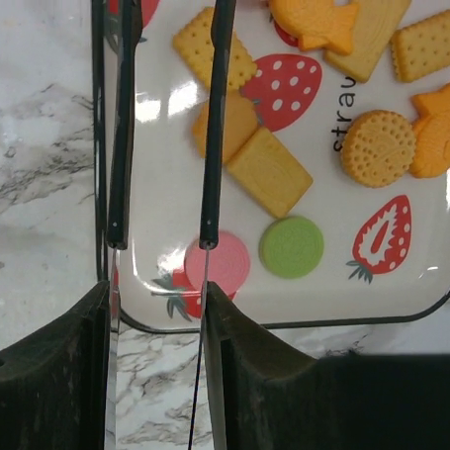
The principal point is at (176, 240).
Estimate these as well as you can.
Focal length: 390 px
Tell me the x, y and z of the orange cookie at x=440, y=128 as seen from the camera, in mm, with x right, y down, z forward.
(174, -74, 252)

